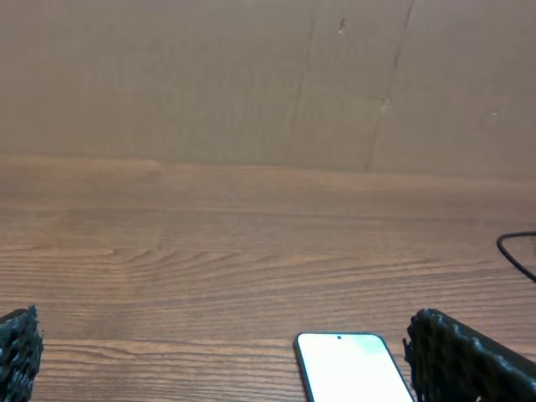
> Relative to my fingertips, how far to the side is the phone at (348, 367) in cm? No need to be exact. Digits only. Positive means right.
+11
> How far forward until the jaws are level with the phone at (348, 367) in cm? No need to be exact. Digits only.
13
